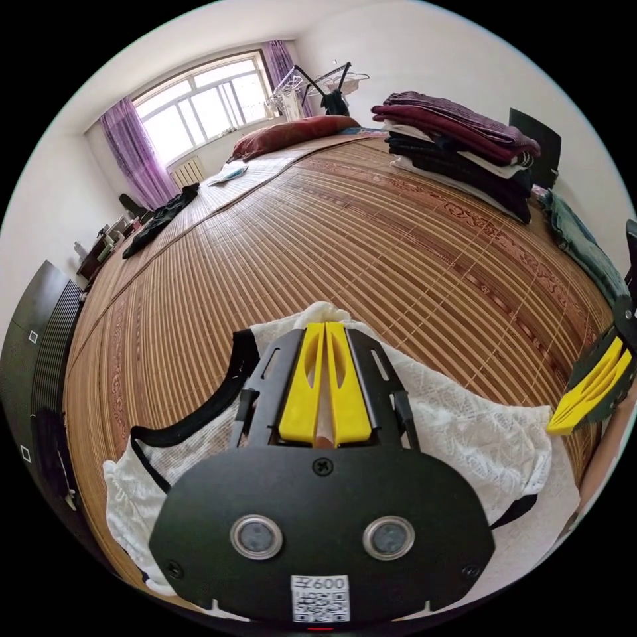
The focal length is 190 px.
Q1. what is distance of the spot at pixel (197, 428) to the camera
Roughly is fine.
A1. 16 cm

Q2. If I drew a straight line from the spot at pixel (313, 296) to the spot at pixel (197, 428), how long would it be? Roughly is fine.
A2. 21 cm

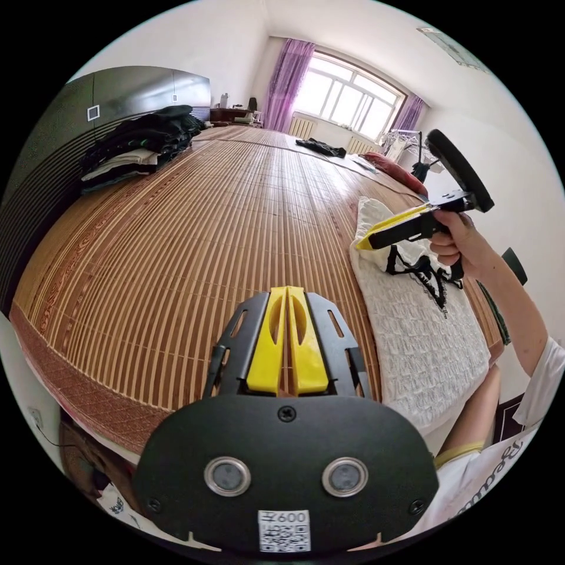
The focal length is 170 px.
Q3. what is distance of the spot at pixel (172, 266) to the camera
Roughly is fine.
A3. 21 cm

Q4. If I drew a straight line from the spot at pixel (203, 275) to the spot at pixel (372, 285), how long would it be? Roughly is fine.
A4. 29 cm

